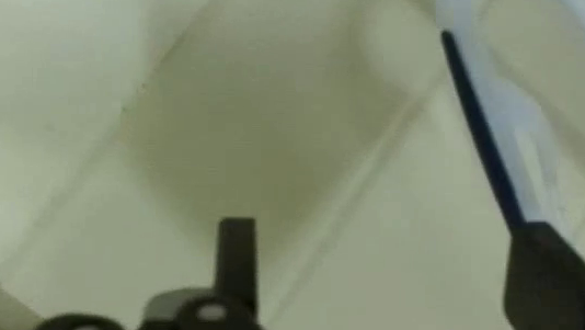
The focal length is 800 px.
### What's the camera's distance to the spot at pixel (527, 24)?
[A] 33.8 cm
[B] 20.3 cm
A

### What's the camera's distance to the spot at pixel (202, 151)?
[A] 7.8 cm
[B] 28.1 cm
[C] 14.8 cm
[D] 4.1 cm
B

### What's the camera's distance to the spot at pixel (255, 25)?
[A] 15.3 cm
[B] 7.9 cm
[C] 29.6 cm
C

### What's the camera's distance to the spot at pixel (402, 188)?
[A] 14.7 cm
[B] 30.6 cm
B

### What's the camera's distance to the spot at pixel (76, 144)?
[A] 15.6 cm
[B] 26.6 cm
B

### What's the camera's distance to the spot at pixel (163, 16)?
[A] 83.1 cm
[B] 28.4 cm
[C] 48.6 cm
B

